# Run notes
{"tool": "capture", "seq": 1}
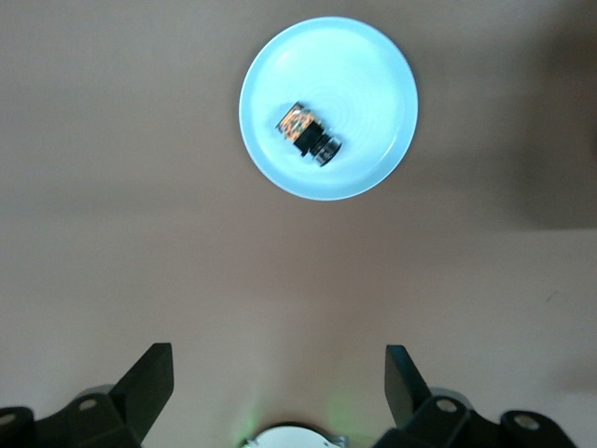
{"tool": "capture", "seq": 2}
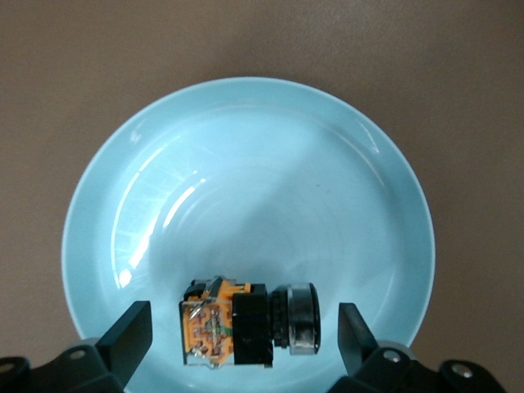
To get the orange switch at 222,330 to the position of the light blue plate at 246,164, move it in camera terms 0.4 in right, 3.2 in up and 0.6 in forward.
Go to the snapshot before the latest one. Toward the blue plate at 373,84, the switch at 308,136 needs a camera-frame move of 2.7 in right, 2.1 in up and 0.0 in back.
